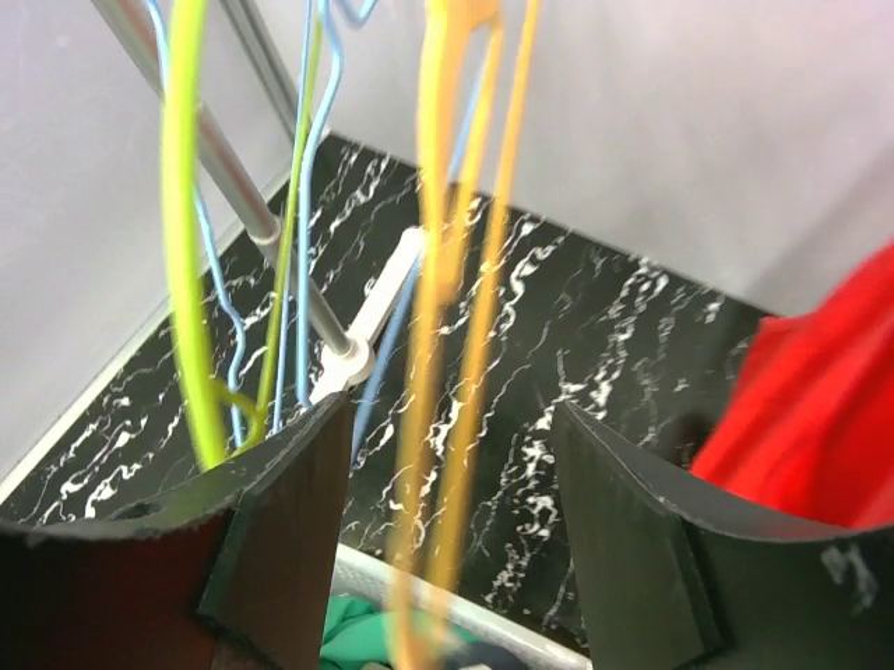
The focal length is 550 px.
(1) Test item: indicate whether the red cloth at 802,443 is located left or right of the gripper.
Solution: Right.
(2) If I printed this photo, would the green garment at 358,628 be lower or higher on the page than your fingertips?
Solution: Lower.
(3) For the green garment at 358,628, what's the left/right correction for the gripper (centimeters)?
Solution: 7.8 centimeters to the left.
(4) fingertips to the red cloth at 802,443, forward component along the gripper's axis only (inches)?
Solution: 3.3 inches.
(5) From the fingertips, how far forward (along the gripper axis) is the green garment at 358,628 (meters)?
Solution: 0.030 meters.
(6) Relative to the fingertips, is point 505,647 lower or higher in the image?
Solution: Lower.
